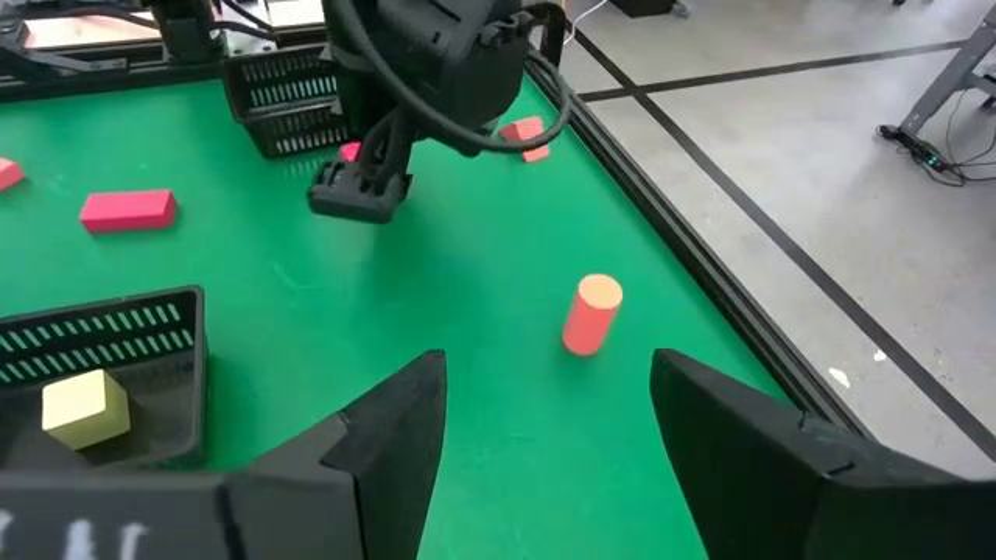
**How far is the cylinder at (599,290) in front of your fingers, counting only the gripper's forward direction?
[a] 21.2 cm
[b] 45.6 cm**
[a] 21.2 cm

**Are the gripper fingertips closer than 20 cm to the pink-red bar block at (143,209)?
[a] Yes
[b] No**
[b] No

**Is the gripper's aim off the cylinder at (599,290) by no more than 4.4 cm?
[a] No
[b] Yes**
[a] No

